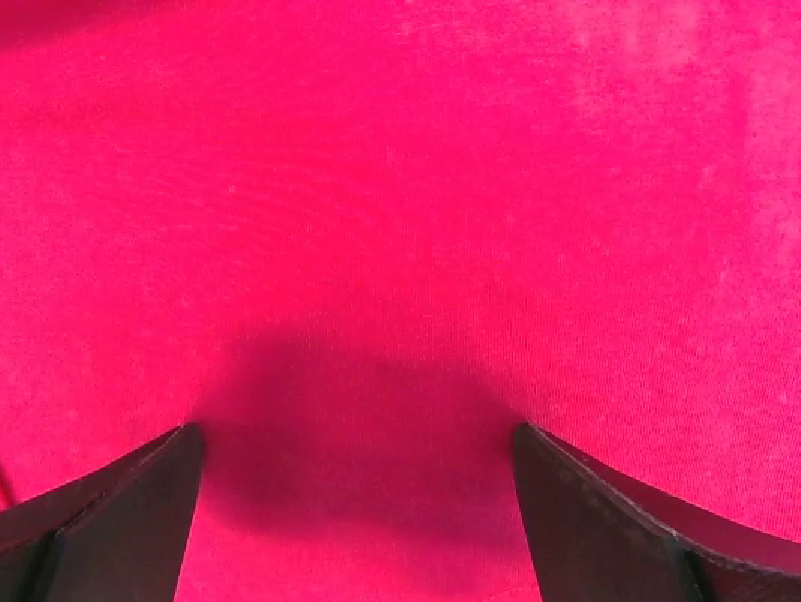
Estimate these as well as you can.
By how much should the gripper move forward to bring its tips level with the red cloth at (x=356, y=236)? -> Approximately 24 mm
